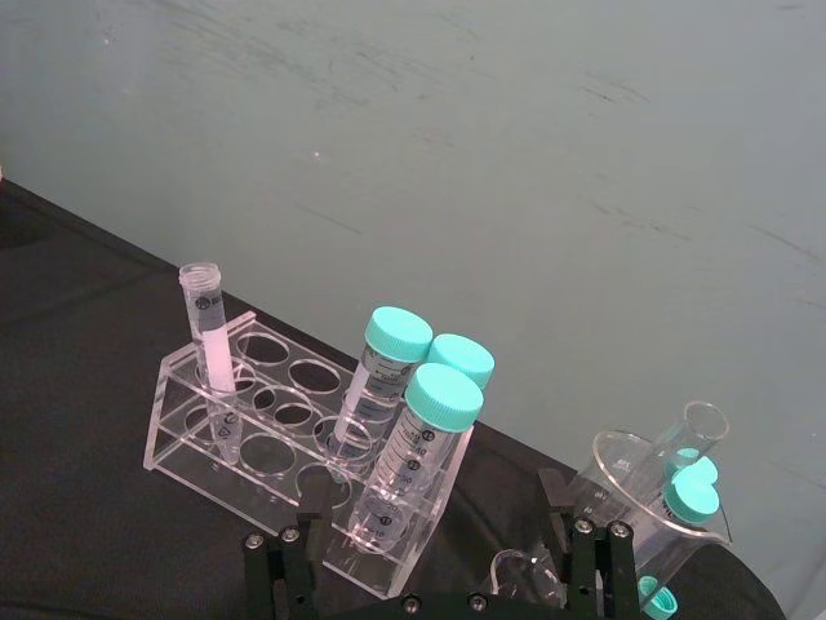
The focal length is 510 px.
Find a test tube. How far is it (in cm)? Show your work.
Location: (208, 342)
Edges: (198, 365), (231, 360)
Size in the image = √((231 - 198)² + (365 - 360)²) = 33 px
True size ≈ 1.6 cm
Depth = focal length × true size / size in the image = 510 × 1.6 / 33 = 24.7 cm
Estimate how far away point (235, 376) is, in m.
0.281
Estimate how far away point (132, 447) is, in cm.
30.5
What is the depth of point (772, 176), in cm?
59.9
